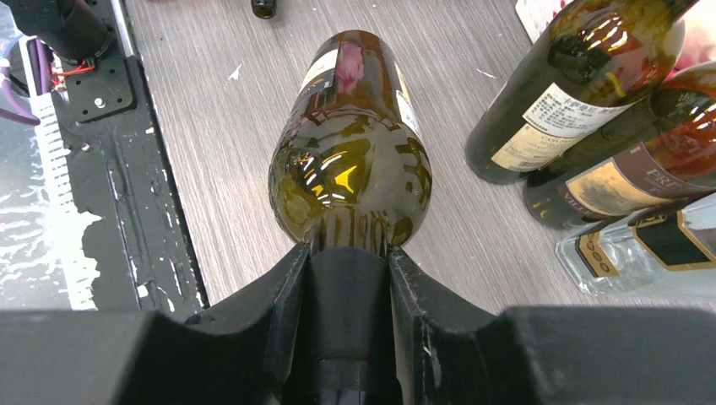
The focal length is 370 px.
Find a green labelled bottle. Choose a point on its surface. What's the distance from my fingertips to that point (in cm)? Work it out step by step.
Where the fingertips would meet: pixel (346, 251), depth ≈ 14.9 cm
Green labelled bottle: pixel (351, 175), depth ≈ 14.3 cm
Forward = object depth - fingertip depth = 14.3 - 14.9 = -0.6 cm
Right of the fingertips ≈ 0.2 cm
Down from the fingertips ≈ -3.0 cm
Total distance = √(forward² + right² + down²) = √((-0.6)² + 0.2² + (-3.0)²) = 3.1 cm
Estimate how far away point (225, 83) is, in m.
0.426
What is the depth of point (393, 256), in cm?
12.6
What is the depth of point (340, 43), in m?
0.224
